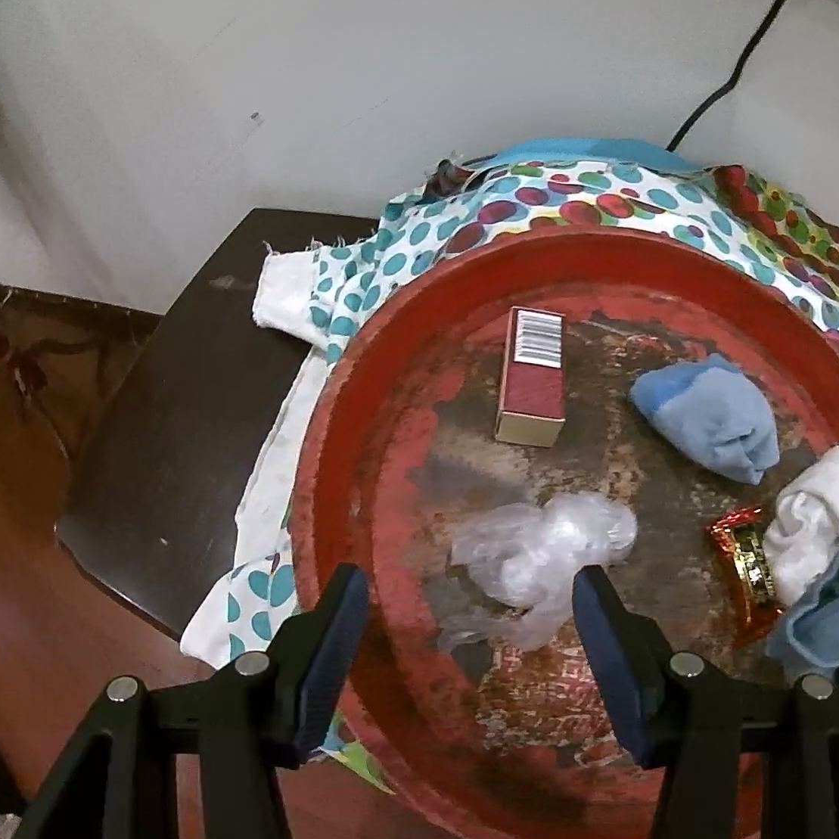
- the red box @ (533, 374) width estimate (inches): 1
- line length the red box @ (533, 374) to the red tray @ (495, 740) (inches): 6
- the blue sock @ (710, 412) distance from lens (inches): 8
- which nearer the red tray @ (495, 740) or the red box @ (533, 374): red tray
